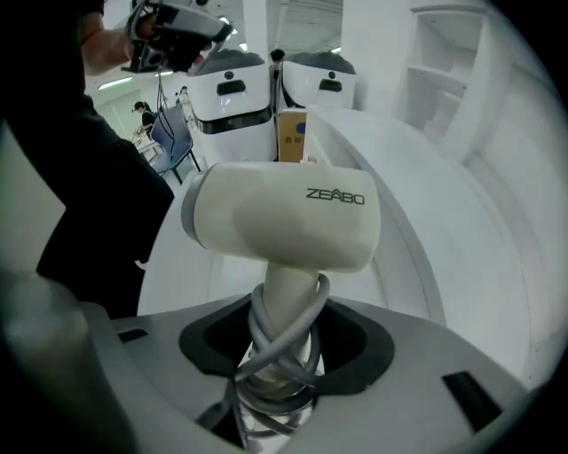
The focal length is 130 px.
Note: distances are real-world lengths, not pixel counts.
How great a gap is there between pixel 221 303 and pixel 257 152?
0.980 metres

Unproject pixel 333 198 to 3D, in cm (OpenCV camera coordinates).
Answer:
(2.6, -1.5, 7.0)

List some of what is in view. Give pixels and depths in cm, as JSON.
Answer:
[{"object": "cream hair dryer", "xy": [285, 218], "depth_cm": 7.1}]

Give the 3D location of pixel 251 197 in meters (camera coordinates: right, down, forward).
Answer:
(-0.019, -0.016, 0.074)

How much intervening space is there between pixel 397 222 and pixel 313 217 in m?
0.138

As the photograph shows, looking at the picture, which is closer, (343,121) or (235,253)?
(235,253)

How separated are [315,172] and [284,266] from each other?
2.41 inches

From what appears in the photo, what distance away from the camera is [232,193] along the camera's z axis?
7.5cm

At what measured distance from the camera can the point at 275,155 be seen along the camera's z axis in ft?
3.013

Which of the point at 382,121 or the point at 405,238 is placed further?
the point at 382,121

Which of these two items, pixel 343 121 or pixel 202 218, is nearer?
pixel 202 218

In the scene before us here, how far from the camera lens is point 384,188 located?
0.151 meters

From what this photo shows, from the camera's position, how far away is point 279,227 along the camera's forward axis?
0.237 ft

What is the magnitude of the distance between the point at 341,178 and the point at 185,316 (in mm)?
117

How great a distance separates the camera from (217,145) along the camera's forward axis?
0.744 m

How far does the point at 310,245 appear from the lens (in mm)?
72

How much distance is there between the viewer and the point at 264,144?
831 mm

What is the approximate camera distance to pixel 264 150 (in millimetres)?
862
